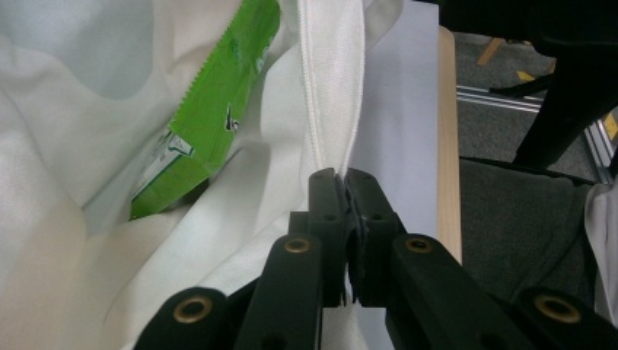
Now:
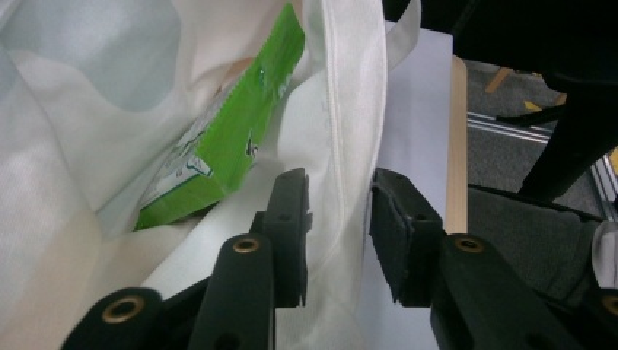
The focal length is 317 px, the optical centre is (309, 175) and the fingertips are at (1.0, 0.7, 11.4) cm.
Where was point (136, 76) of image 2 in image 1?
[113, 63]
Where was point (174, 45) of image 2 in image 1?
[149, 27]
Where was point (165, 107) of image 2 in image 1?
[146, 93]
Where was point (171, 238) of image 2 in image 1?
[163, 226]
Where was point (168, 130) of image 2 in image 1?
[151, 117]
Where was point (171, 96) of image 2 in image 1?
[151, 82]
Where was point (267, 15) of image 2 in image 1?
out of view
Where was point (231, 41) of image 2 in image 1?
[208, 20]
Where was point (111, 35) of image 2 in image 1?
[84, 19]
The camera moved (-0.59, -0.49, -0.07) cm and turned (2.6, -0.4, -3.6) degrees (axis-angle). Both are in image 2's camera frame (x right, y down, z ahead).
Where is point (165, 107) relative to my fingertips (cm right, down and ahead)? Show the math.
In image 1: (146, 93)
Lens distortion: small
Without the rotation = (146, 93) rotated by (-2.6, 0.4, 3.6) degrees = (156, 99)
Disparity in x = 156 - 165 = -9 px, too small to triangulate
Depth by eye ≈ 23.5 cm
Right of the camera = (x - centre x) × depth / focal length = (165 - 309) × 23.5 / 317 = -10.7 cm
Down from the camera = (y - centre y) × depth / focal length = (107 - 175) × 23.5 / 317 = -5.0 cm
From the fingertips = (right, down, depth) - fingertips = (-10.7, -5.0, 23.5) - (1.0, 0.7, 11.4) = (-11.7, -5.7, 12.1) cm
Between the fingers? no
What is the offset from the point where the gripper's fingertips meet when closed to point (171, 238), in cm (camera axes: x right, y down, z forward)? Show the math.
In image 1: (163, 226)
Lens distortion: small
Without the rotation = (163, 226) rotated by (-2.6, 0.4, 3.6) degrees = (161, 231)
Disparity in x = 161 - 171 = -10 px
Pixels from centre = 161 - 309 = -148 px
Depth = (focal length × move right - pixels from centre × move ahead) / disparity = (317 × (-0.59) - (-148) × (-0.07)) / (-10) = (-187.03 - 10.36) / (-10) = -197.39 / (-10) = 19.7 cm
Right of the camera = (x - centre x) × depth / focal length = (171 - 309) × 19.7 / 317 = -8.6 cm
Down from the camera = (y - centre y) × depth / focal length = (238 - 175) × 19.7 / 317 = 3.9 cm
From the fingertips = (right, down, depth) - fingertips = (-8.6, 3.9, 19.7) - (1.0, 0.7, 11.4) = (-9.6, 3.2, 8.3) cm
Between the fingers? no
